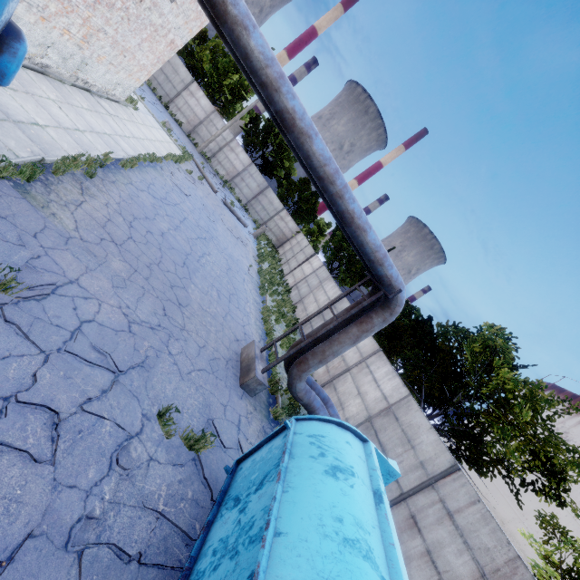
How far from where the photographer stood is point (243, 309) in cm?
1230

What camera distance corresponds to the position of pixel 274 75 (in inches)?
212

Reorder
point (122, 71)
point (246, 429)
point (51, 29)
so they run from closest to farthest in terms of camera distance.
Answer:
1. point (246, 429)
2. point (51, 29)
3. point (122, 71)

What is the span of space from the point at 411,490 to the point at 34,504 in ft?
30.7

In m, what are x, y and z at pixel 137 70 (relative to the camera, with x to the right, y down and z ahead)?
(-7.24, -10.41, 13.74)

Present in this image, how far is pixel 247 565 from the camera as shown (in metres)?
2.74

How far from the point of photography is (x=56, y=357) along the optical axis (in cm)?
420

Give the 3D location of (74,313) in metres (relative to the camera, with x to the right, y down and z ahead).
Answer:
(-3.66, 0.39, 4.94)

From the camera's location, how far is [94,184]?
26.3 ft

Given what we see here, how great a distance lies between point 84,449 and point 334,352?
604cm

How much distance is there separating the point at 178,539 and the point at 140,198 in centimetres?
971

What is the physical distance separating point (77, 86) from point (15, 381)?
41.6 feet

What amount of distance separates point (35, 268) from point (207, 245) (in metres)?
8.71

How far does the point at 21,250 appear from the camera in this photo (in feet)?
15.5

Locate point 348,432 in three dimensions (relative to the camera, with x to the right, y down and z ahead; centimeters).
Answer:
(99, 241, 489)

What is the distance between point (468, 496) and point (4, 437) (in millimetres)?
10091

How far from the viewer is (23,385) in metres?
3.63

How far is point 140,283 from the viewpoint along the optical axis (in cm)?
711

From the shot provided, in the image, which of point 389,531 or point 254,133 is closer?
point 389,531

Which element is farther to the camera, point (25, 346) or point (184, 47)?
point (184, 47)

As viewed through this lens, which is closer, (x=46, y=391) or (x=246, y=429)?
(x=46, y=391)

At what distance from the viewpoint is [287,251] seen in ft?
105

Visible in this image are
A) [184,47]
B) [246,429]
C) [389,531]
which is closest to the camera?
[389,531]
